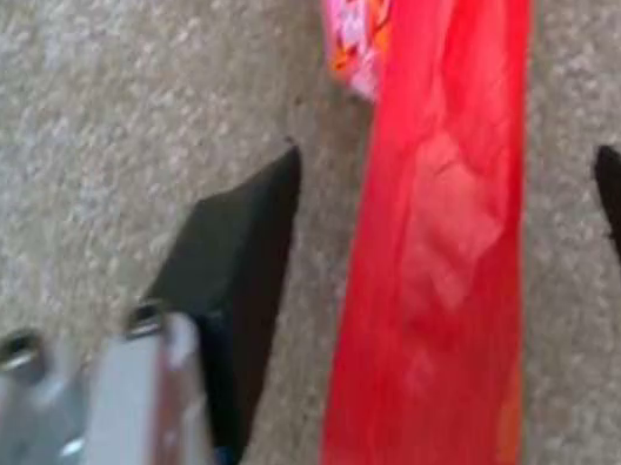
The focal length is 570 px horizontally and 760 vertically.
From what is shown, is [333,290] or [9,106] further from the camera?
[9,106]

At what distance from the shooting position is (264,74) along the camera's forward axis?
0.629ft

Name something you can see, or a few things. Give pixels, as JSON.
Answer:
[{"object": "red wrappers", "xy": [438, 241]}]

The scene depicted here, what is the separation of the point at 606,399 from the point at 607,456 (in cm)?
1.2

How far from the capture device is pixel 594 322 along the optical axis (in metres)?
0.15

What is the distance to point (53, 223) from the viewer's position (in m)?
0.23

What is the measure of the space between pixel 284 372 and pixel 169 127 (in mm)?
75

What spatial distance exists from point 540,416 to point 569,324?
21mm

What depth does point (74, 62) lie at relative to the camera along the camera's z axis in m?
0.22

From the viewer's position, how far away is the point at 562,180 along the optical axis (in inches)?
6.00

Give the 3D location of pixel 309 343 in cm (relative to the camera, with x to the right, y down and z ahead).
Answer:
(0.1, 2.6, 18.4)

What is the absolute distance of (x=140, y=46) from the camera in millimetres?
212

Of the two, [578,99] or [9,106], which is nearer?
[578,99]

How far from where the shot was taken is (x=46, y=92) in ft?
0.75

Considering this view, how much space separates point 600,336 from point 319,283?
85mm

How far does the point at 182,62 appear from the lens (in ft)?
0.67

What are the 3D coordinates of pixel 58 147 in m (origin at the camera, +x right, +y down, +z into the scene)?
(-0.091, -0.024, 0.226)
